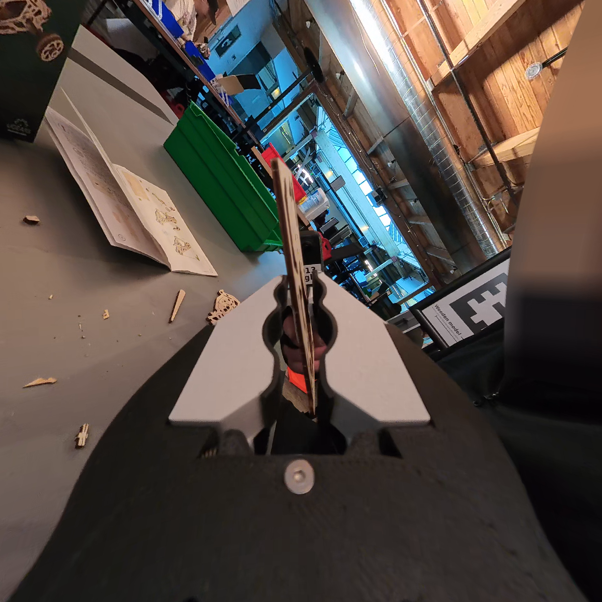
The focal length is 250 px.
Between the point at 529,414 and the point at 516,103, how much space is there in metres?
4.27

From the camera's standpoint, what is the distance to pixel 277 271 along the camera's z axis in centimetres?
68.0

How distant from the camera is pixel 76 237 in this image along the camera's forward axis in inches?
8.28

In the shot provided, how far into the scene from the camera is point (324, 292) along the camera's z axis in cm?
11.4

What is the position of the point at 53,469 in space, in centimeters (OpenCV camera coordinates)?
(-11.9, 8.1, 12.1)

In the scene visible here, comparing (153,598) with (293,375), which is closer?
(153,598)

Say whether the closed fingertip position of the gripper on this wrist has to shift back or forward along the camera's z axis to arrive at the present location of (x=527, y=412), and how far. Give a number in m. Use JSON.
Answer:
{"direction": "forward", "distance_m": 0.085}

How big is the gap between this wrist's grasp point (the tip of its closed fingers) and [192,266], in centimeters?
22.9

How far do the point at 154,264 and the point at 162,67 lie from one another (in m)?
3.43

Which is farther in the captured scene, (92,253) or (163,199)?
(163,199)

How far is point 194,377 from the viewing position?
2.90 inches

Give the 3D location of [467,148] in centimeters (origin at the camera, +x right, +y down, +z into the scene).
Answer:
(242.2, -222.6, 367.8)

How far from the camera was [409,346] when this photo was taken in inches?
3.33

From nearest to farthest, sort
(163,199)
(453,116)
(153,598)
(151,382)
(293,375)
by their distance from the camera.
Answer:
(153,598)
(151,382)
(163,199)
(293,375)
(453,116)

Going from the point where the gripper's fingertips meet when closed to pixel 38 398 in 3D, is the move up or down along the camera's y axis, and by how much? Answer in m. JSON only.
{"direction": "down", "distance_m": 0.067}

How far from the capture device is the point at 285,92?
3.29 metres

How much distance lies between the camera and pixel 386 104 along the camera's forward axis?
369.9 cm

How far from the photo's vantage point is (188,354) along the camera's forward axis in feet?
0.27

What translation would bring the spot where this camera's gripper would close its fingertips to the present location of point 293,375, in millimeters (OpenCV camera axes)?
(-48, 497, 1490)

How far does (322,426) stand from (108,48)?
930mm

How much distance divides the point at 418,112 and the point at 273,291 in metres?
4.31

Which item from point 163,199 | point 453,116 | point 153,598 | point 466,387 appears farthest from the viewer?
point 453,116

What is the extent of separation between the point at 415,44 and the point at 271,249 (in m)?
4.48

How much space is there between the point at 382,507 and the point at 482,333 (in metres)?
0.42

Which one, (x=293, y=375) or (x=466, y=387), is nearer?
(x=466, y=387)

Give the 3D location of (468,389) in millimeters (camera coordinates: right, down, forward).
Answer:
(199, 105, 300)

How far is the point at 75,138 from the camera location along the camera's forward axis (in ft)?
0.80
